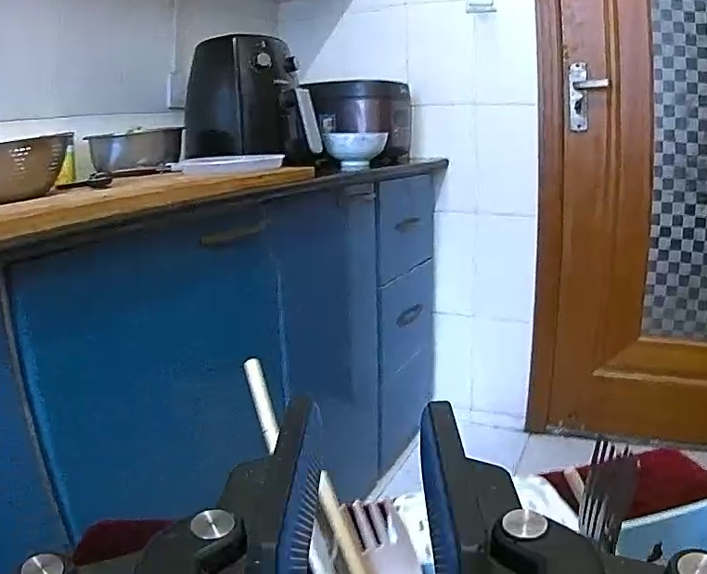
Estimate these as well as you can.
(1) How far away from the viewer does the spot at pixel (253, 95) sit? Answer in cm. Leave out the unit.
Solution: 109.7
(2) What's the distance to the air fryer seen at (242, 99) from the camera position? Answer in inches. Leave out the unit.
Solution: 42.7
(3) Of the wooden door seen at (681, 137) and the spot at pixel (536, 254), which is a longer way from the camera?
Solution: spot at pixel (536, 254)
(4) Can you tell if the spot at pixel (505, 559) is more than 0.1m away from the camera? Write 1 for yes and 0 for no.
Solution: 0
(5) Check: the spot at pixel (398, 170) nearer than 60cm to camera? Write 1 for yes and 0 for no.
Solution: 0
